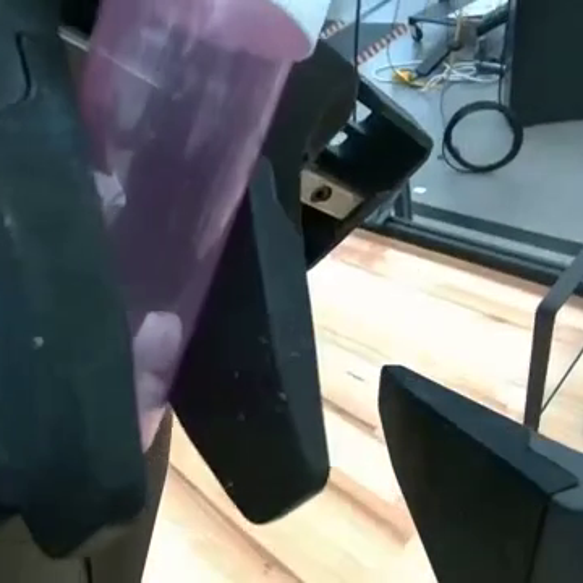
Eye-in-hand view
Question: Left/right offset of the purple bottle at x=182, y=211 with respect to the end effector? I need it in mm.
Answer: 16 left

